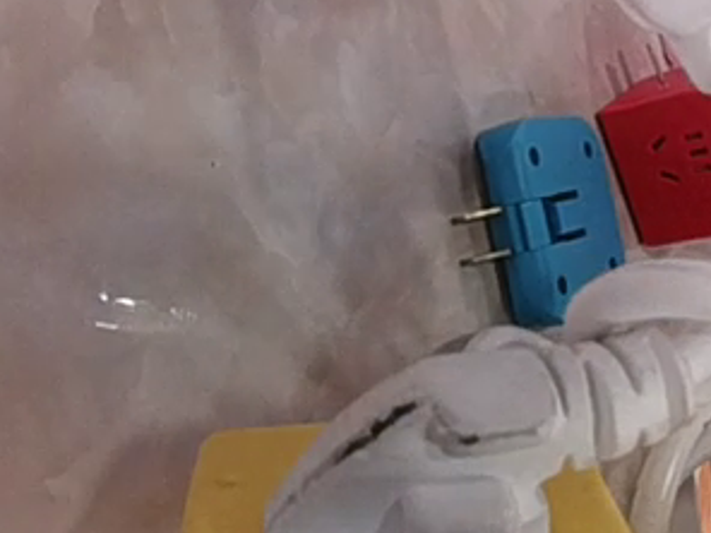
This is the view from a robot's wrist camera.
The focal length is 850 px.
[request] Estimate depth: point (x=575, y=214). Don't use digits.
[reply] Twenty-six centimetres.
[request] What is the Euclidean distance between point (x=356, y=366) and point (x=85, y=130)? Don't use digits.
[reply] Nine centimetres.
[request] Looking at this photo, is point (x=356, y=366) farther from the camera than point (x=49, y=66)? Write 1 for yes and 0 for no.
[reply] 1
